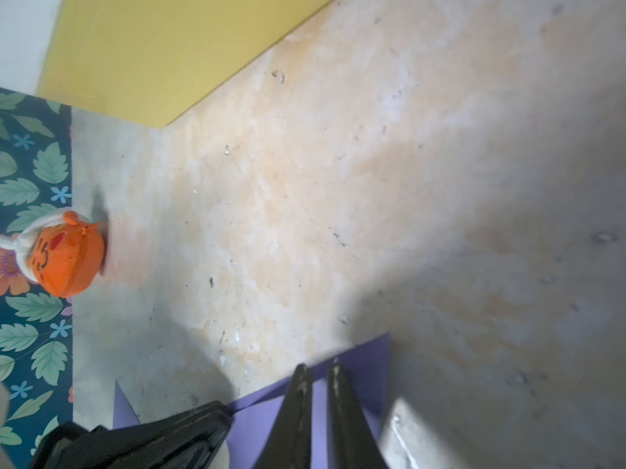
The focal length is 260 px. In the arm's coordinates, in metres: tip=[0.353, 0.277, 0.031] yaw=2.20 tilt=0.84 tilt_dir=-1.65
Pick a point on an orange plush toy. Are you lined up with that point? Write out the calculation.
Orange plush toy: pixel (58, 248)
Spot straight below the gripper: (344, 359)
Offset right in the picture ≈ -0.349 m
Offset up in the picture ≈ 0.037 m
Picture right, in the arm's axes = (cos(yaw), sin(yaw)) = (cos(2.20), sin(2.20)) = (-0.589, 0.808)
Picture up, in the arm's axes = (-sin(yaw), cos(yaw)) = (-0.808, -0.589)
Move = offset right × picture right + offset up × picture up = -0.349 × (-0.589, 0.808) + 0.037 × (-0.808, -0.589) = (0.176, -0.304) m
Goal = tip + move = (0.353, 0.277) + (0.176, -0.304) = (0.529, -0.027) m
Distance to move = √(0.176² + (-0.304)²) = 0.351 m
Lined up (within 0.02 m)? 0.351 ≥ 0.02, so no
